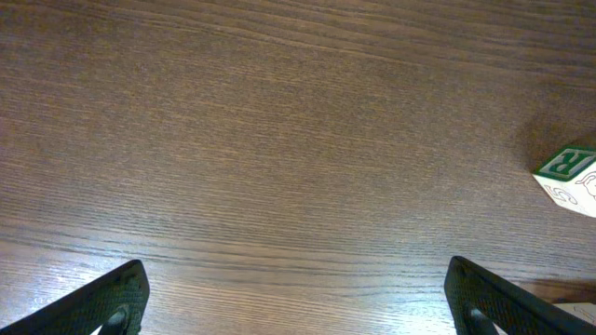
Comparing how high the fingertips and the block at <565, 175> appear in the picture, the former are lower.
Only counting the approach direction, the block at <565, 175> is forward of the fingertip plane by 10 centimetres.
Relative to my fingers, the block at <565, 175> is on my right.
